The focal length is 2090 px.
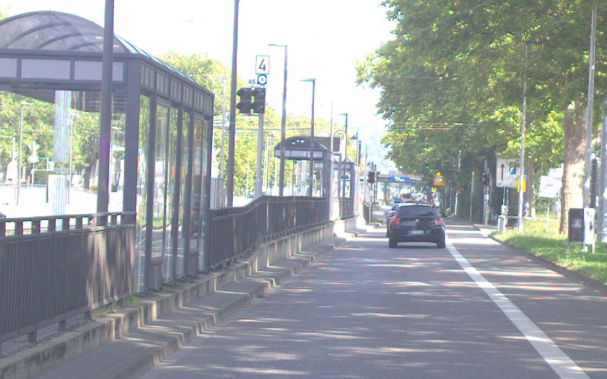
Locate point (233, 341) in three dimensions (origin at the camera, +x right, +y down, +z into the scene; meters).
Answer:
(-0.73, 1.58, 21.93)

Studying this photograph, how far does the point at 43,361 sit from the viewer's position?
49.3 feet

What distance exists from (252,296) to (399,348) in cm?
815

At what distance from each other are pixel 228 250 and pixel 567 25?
27.1 m

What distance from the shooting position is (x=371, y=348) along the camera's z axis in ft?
69.6

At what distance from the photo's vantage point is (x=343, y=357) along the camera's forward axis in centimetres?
2008

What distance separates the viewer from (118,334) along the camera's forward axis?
18543 mm

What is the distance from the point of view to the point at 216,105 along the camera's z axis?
27829 millimetres

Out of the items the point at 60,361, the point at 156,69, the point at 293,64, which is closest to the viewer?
the point at 60,361

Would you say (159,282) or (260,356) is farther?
(159,282)

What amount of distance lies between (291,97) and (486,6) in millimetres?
16619

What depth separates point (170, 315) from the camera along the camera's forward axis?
22570 mm

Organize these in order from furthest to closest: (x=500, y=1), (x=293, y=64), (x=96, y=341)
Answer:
(x=500, y=1) > (x=293, y=64) > (x=96, y=341)

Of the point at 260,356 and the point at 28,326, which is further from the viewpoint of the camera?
the point at 260,356

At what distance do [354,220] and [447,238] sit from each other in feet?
39.5

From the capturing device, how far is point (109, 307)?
18774mm

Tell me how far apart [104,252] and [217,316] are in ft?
20.0

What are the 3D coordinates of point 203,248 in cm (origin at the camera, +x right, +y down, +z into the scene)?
(-129, 76, 2709)

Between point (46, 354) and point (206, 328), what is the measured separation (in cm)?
685

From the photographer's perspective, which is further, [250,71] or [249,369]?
[250,71]

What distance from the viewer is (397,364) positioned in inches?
749

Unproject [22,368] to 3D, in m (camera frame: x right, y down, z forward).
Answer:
(-1.93, 1.22, 14.43)

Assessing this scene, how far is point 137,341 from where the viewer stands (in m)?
19.6
